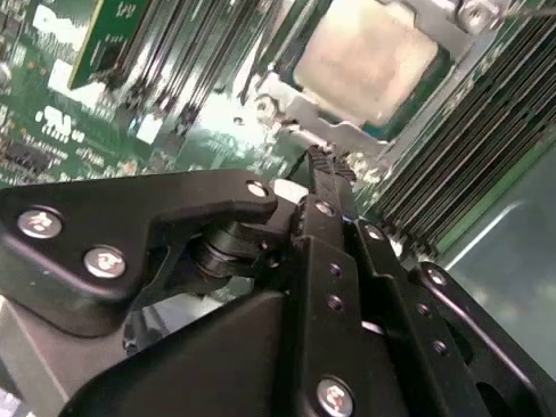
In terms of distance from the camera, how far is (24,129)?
0.192 meters

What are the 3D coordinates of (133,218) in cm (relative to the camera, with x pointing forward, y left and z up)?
(8.2, 2.6, -0.2)

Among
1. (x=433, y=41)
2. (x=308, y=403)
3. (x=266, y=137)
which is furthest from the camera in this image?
(x=266, y=137)

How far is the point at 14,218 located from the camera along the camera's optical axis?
6.8 cm

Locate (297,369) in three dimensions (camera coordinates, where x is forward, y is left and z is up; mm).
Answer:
(64, -3, -23)

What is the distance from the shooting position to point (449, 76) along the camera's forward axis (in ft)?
0.567

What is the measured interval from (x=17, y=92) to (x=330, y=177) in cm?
13.3

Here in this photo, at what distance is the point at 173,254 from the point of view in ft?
0.328

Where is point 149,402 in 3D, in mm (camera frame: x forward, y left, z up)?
(57, 16, -24)

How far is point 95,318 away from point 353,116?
13.7 centimetres

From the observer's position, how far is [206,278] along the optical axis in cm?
10.8

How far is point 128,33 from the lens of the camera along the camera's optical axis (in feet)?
0.522

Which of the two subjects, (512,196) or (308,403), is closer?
(308,403)

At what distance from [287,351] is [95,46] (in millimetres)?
121

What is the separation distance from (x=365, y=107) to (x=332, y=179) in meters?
0.043

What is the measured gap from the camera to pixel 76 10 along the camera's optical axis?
0.166 m

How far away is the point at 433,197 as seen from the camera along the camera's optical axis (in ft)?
0.664

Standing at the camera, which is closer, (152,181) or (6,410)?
(152,181)

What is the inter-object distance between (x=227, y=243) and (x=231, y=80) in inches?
3.59

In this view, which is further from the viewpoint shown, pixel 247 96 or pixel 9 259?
pixel 247 96

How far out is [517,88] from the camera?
0.573 ft

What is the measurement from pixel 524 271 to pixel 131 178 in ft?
0.508

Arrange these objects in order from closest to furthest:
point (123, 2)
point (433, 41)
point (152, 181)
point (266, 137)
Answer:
point (152, 181) < point (123, 2) < point (433, 41) < point (266, 137)
